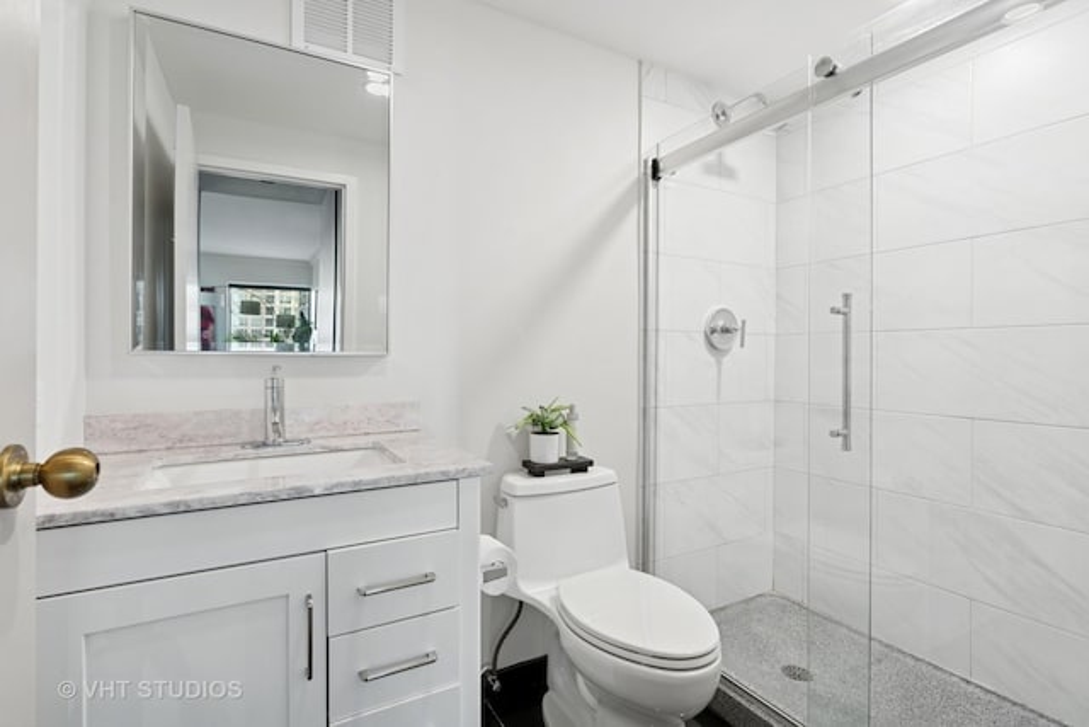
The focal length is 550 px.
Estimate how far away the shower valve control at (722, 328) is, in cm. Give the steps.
Edges: (721, 306), (721, 356)
True size ~ 19.8 cm
Size in pixels = 356 - 306 = 50 px
Depth = focal length * true size / size in pixels = 550 * 19.8 / 50 = 217.8 cm
